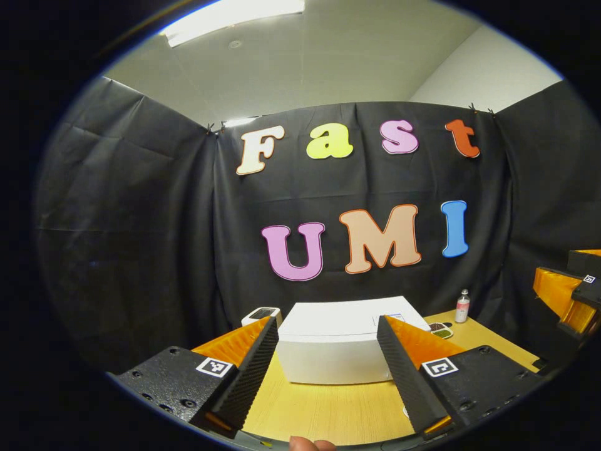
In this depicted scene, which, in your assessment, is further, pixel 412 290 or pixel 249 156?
pixel 249 156

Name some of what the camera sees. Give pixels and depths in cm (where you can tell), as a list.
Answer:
- white box-shaped microwave oven [335, 341]: 39.4 cm
- red label [461, 306]: 57.0 cm
- dark screen [260, 312]
- small white sectioned dish [441, 330]: 56.9 cm
- light wooden tabletop [329, 409]

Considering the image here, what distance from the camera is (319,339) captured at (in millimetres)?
415

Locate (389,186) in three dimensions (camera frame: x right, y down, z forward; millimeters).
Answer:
(385, -199, 799)

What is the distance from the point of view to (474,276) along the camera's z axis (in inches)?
26.45

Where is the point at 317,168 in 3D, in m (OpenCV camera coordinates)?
(0.072, -0.304, 0.898)

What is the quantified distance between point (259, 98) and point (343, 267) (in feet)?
6.738

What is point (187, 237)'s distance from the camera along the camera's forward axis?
831 mm

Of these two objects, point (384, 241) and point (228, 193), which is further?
point (228, 193)

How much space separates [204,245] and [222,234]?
0.371 ft

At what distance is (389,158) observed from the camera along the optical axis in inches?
32.04

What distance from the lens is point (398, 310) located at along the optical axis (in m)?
0.502

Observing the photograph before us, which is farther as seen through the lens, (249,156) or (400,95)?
(400,95)

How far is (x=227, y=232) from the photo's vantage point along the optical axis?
37.79 inches

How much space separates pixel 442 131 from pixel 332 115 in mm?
603

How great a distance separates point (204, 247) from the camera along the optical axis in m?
0.919

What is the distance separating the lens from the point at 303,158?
0.924 m

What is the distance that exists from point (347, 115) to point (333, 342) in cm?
110.2
